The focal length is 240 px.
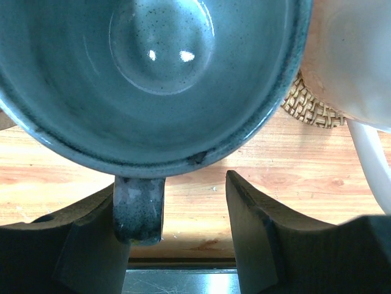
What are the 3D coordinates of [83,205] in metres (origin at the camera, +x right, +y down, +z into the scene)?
(-0.042, 0.023, 0.089)

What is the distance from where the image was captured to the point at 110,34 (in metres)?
0.124

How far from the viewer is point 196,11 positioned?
12.6 cm

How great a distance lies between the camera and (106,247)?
8.9 cm

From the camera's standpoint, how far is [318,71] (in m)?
0.110

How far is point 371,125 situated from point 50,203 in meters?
0.203

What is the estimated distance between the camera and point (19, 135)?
0.508ft

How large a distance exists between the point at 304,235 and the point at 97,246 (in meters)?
0.067

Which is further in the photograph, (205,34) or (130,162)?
(205,34)

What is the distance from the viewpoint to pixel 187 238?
0.188 meters

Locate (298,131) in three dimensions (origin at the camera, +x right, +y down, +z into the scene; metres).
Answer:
(0.072, -0.009, 0.163)

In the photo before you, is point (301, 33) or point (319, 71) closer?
point (301, 33)

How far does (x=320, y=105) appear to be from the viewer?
0.152 metres

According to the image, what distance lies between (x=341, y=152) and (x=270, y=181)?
0.055 metres

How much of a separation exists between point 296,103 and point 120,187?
4.82 inches

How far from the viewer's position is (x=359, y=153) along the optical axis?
0.427 feet

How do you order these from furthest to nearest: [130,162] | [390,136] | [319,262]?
[390,136] → [130,162] → [319,262]
